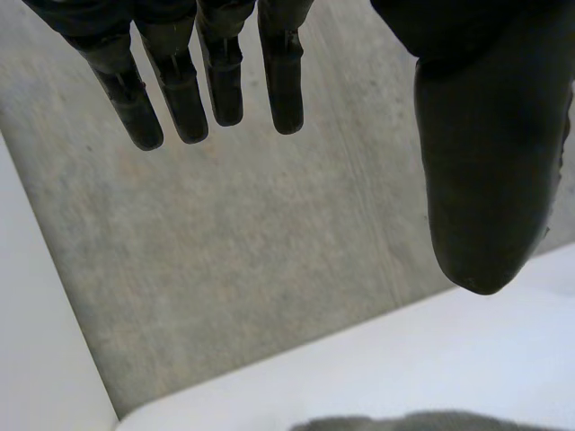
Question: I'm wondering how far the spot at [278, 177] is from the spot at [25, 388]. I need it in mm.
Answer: 479 mm

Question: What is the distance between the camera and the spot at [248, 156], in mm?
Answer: 635 mm

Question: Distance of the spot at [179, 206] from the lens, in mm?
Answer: 629 mm

